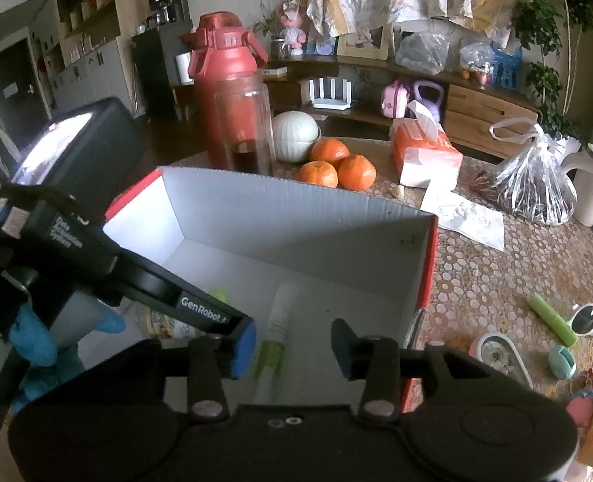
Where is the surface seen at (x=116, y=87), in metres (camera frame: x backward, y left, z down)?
(-2.230, 1.798, -1.579)

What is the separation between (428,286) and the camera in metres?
0.149

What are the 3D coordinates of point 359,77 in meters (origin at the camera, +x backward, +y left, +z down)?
(-1.565, -0.386, -1.010)

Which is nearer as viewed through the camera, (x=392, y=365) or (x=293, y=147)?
(x=392, y=365)

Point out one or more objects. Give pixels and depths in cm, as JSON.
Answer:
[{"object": "box", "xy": [301, 209], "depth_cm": 24.4}, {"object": "tube", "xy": [279, 326], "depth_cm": 25.1}]

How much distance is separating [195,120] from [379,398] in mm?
2417

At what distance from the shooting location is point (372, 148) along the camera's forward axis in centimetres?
50.8

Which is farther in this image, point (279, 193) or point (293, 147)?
point (293, 147)

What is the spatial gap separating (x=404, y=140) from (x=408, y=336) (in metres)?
0.336

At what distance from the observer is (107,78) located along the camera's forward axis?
220.0cm

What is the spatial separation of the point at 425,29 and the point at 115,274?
1.763 m

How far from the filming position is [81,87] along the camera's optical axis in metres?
2.456

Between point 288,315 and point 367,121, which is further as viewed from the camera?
point 367,121

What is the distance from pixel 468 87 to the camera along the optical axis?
109.9 cm

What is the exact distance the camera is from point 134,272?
0.120 meters

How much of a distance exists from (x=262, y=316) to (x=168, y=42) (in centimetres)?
241.6

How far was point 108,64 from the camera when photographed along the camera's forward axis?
206.7 cm

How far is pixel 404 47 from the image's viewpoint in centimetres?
117.6
